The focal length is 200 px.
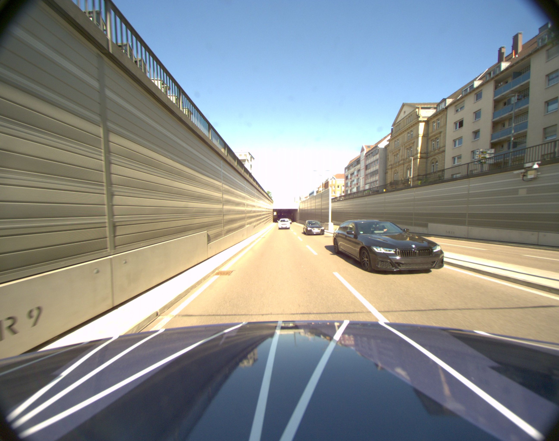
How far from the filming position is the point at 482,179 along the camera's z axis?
13798 millimetres

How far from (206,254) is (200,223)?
120cm

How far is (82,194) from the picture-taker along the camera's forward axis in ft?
8.95

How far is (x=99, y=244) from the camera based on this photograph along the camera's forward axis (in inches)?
116

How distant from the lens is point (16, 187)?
6.72ft

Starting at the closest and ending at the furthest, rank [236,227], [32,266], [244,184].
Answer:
[32,266]
[236,227]
[244,184]

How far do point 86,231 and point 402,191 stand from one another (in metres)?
26.6

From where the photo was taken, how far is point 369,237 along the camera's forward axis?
663cm

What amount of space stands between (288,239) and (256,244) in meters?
2.86

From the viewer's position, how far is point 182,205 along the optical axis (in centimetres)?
548

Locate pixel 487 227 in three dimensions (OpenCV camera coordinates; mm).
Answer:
(14189, 308, 13475)

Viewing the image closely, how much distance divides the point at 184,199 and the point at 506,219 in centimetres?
1818

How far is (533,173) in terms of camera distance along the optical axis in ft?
35.6

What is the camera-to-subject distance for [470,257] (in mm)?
7961

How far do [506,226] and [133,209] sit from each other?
18.9 meters

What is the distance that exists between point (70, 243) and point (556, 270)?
11715 millimetres

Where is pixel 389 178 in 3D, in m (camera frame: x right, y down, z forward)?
(27.59, -11.14, 49.78)

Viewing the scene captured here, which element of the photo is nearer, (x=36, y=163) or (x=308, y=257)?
(x=36, y=163)

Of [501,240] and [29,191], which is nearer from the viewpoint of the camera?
[29,191]

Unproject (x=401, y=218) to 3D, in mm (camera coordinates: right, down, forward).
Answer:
(14287, -439, 23253)

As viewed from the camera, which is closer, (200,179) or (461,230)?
(200,179)

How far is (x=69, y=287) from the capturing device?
2499 mm

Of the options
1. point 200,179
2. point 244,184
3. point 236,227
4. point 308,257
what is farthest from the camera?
point 244,184
